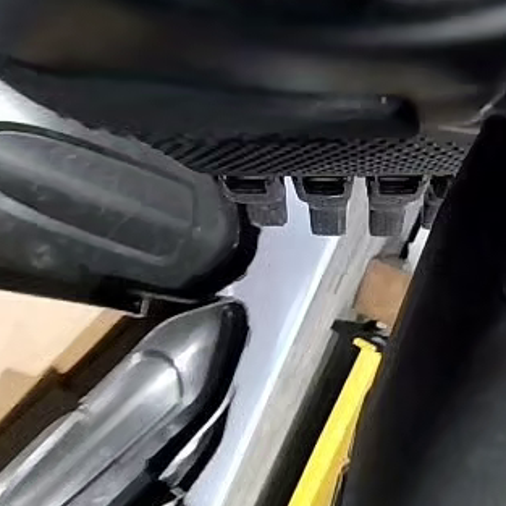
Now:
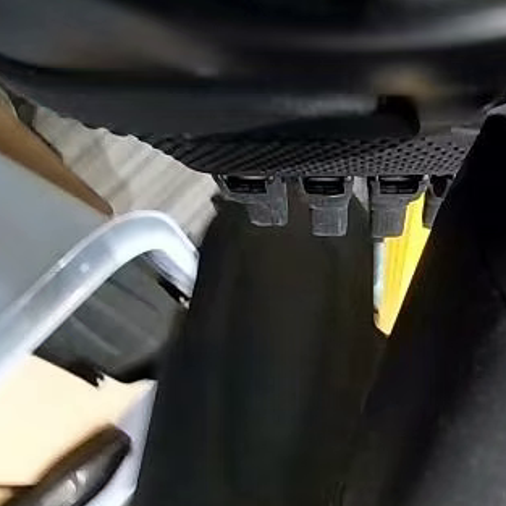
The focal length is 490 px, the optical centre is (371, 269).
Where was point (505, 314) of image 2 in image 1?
on the gripper
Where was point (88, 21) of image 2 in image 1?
on the gripper
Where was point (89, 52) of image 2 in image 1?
on the gripper
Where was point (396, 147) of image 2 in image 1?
on the gripper
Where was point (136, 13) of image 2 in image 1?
on the gripper
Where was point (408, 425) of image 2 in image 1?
on the gripper
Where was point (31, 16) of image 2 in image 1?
on the gripper
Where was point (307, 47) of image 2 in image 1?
on the gripper
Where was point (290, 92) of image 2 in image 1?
on the gripper
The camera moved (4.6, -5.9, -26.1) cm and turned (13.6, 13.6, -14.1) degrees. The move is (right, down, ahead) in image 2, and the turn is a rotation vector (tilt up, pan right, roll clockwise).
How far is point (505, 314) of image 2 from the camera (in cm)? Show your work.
Same point in image 1: it moves with the camera, so can't triangulate
Depth ≈ 6.0 cm
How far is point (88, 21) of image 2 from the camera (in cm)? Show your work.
Same point in image 1: it moves with the camera, so can't triangulate
Depth ≈ 4.7 cm
